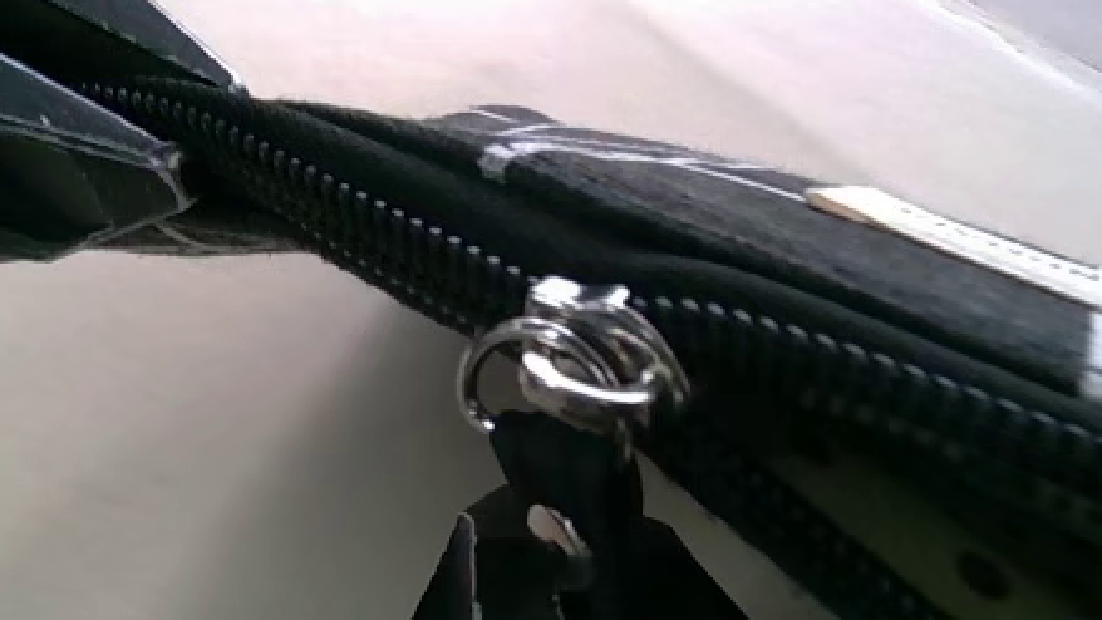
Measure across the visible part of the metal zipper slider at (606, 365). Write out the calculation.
Actual size ≈ 1.6 cm
Opposite edges: (471, 348), (683, 375)
Size in pixels = sqrt((683 - 471)^2 + (375 - 348)^2) = 214 px
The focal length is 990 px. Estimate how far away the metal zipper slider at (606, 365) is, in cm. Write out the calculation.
Depth = focal length * actual size / size in pixels = 990 * 1.6 / 214 = 7.4 cm
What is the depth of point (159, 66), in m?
0.10
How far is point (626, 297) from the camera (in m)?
0.07
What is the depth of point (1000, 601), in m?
0.07
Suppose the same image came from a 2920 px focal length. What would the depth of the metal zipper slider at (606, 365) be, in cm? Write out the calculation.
Depth = focal length * actual size / size in pixels = 2920 * 1.6 / 214 = 21.8 cm
